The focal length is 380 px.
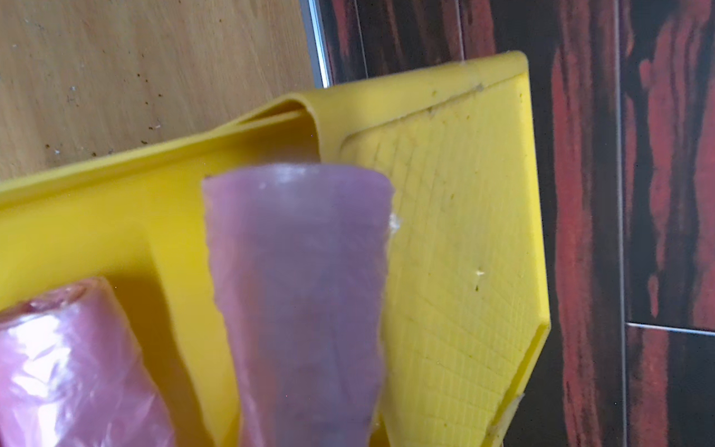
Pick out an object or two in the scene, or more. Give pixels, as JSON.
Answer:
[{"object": "pink roll", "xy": [297, 336]}]

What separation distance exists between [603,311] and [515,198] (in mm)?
188

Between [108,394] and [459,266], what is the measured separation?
14.5 cm

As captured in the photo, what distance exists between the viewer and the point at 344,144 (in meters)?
0.114

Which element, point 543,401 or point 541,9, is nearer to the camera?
point 541,9

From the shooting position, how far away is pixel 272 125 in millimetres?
107

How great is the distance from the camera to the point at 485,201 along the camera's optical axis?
204 millimetres

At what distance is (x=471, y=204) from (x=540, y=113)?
0.209 m

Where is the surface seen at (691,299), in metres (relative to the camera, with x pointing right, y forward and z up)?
(0.249, 0.324, -0.057)

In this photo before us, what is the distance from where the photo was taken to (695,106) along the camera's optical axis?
30.2 cm

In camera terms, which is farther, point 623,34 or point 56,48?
point 623,34

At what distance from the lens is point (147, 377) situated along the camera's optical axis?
0.101 meters

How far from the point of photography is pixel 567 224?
14.25 inches

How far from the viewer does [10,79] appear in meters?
0.209

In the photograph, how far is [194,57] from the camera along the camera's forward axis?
31.6 centimetres

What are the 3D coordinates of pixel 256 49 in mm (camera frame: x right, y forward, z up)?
(-101, 373, 157)

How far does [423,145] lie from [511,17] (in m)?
0.260

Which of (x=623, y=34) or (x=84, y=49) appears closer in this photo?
(x=84, y=49)
